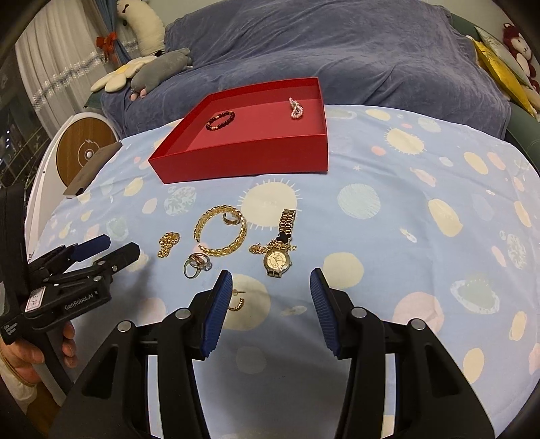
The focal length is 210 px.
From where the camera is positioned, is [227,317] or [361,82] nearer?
[227,317]

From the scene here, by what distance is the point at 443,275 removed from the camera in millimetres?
133

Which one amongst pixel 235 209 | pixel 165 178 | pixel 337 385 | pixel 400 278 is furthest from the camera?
pixel 165 178

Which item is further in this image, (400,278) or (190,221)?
(190,221)

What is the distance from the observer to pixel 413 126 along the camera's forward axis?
0.886 ft

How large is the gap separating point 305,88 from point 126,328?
43.9 cm

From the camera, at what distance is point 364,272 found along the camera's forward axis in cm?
15.7

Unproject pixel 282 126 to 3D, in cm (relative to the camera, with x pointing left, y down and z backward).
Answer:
(-2.1, -15.2, -31.6)

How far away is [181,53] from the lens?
92.3 cm

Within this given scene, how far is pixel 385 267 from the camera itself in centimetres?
15.4

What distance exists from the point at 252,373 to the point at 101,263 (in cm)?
14.9

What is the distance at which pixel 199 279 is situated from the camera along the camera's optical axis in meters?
0.181

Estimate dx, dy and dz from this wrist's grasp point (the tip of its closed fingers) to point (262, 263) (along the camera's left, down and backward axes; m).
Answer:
(0.008, 0.003, -0.051)

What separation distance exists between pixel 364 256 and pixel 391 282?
0.113 feet

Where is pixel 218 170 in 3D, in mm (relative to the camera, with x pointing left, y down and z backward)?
(64, -61, -251)

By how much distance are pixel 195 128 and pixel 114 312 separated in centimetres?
33.7

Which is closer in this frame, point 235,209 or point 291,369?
point 291,369

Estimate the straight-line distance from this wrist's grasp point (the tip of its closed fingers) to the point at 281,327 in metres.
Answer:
0.048

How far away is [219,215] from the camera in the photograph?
223mm

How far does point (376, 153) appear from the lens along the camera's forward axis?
0.237m

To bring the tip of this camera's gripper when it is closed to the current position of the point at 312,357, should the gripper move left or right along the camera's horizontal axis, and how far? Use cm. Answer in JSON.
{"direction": "right", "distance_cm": 2.9}

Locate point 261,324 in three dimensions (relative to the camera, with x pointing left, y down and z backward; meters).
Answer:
(0.007, 0.082, -0.147)

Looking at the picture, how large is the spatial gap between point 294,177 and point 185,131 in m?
0.230

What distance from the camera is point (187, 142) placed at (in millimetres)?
336

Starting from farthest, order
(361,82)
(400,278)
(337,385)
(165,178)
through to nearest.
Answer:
(361,82) > (165,178) > (400,278) > (337,385)

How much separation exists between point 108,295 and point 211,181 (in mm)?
190

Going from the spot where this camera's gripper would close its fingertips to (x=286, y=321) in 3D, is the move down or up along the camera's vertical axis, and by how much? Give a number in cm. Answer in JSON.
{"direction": "down", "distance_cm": 4.1}
